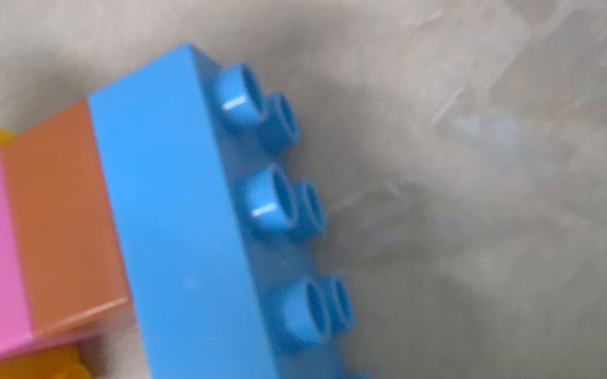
The point at 387,306 and the point at 0,60: which is further from the camera?
(1) the point at 0,60
(2) the point at 387,306
-> 1
Where along the depth axis is the point at 389,244, counting from the camera?
(1) 6.9 cm
(2) 9.8 cm
-> 2
is the point at 65,309 further away than 5 cm from cam
(1) Yes
(2) No
-> 1
